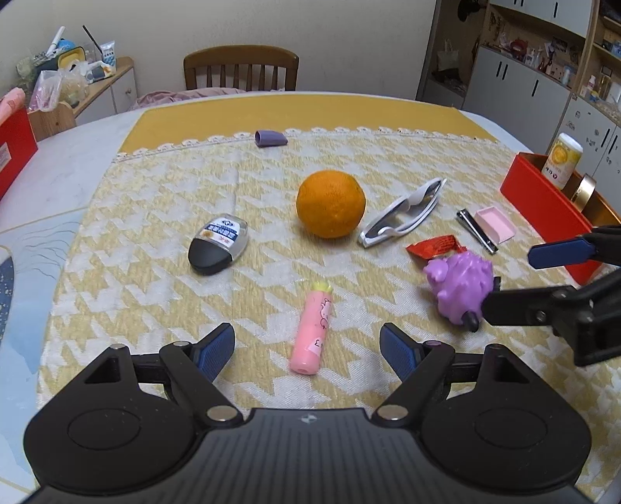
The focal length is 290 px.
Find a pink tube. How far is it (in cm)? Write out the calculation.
Pixel: (310, 337)
Edge pixels: (298, 325), (326, 331)
Size in pixels = √((326 − 298)² + (331 − 325)²) = 29 px
Real size ≈ 1.7 cm
Distance from the camera = focal length × real size ÷ size in pixels = 290 × 1.7 ÷ 29 = 17.0 cm
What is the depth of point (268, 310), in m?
0.19
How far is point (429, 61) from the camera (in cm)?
234.4
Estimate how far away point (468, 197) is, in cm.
31.0
